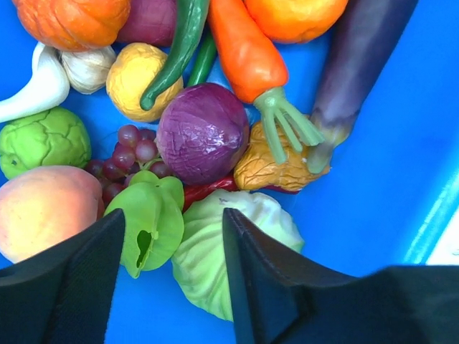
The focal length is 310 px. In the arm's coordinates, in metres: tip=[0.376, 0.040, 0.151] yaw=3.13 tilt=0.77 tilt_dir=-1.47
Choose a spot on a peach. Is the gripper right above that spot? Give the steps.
Peach: pixel (47, 206)
Spot straight below the gripper: (190, 188)
Offset right in the image ≈ -0.080 m
Offset up in the image ≈ -0.003 m
Image right, in the arm's axes = (cos(yaw), sin(yaw)) = (cos(3.13), sin(3.13)) = (-1.000, 0.012)
Image up, in the arm's axes = (-sin(yaw), cos(yaw)) = (-0.012, -1.000)
Move = offset right · image right + offset up · image up = -0.080 · (-1.000, 0.012) + (-0.003) · (-0.012, -1.000) = (0.080, 0.002) m
Goal = tip + move = (0.376, 0.040) + (0.080, 0.002) = (0.456, 0.042) m
Distance to move = √(0.080² + 0.002²) = 0.080 m
Lined up (within 0.02 m)? 0.080 ≥ 0.02, so no
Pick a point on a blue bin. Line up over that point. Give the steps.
Blue bin: pixel (372, 213)
Spot straight below the gripper: (190, 188)
Offset right in the image ≈ 0.109 m
Offset up in the image ≈ -0.007 m
Image right, in the arm's axes = (cos(yaw), sin(yaw)) = (cos(3.13), sin(3.13)) = (-1.000, 0.012)
Image up, in the arm's axes = (-sin(yaw), cos(yaw)) = (-0.012, -1.000)
Move = offset right · image right + offset up · image up = 0.109 · (-1.000, 0.012) + (-0.007) · (-0.012, -1.000) = (-0.109, 0.008) m
Goal = tip + move = (0.376, 0.040) + (-0.109, 0.008) = (0.267, 0.048) m
Distance to move = √((-0.109)² + 0.008²) = 0.109 m
Lined up before the move (within 0.02 m)? 0.109 ≥ 0.02, so no
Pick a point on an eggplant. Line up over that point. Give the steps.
Eggplant: pixel (372, 21)
Spot straight below the gripper: (190, 188)
Offset right in the image ≈ 0.123 m
Offset up in the image ≈ 0.114 m
Image right, in the arm's axes = (cos(yaw), sin(yaw)) = (cos(3.13), sin(3.13)) = (-1.000, 0.012)
Image up, in the arm's axes = (-sin(yaw), cos(yaw)) = (-0.012, -1.000)
Move = offset right · image right + offset up · image up = 0.123 · (-1.000, 0.012) + 0.114 · (-0.012, -1.000) = (-0.124, -0.113) m
Goal = tip + move = (0.376, 0.040) + (-0.124, -0.113) = (0.252, -0.073) m
Distance to move = √((-0.124)² + (-0.113)²) = 0.168 m
Lined up before the move (within 0.02 m)? 0.168 ≥ 0.02, so no
